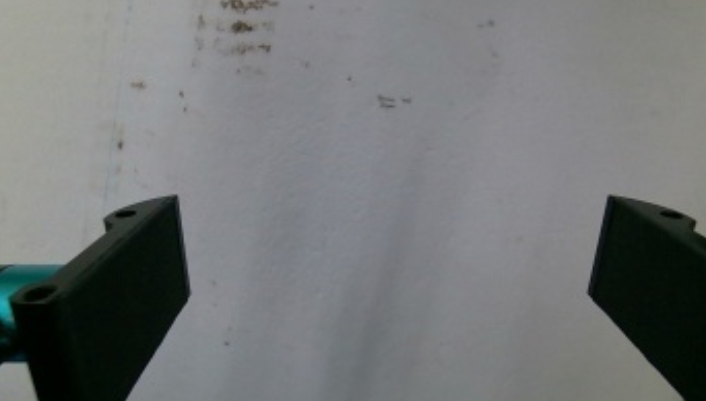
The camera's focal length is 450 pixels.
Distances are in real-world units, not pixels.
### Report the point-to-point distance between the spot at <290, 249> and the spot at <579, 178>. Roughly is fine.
Around 143 millimeters.

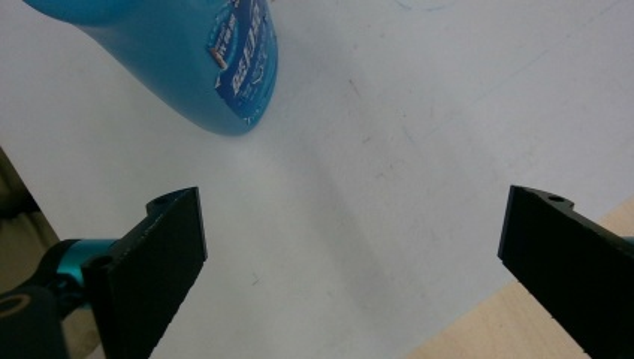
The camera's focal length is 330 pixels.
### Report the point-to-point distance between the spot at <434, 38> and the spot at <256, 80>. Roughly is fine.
Around 143 millimeters.

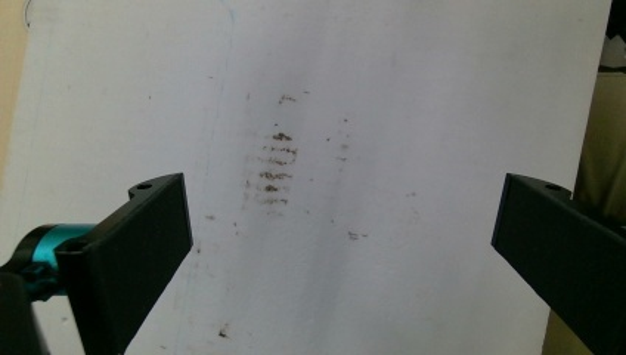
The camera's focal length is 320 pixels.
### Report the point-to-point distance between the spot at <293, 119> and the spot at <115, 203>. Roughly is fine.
Around 182 millimeters.

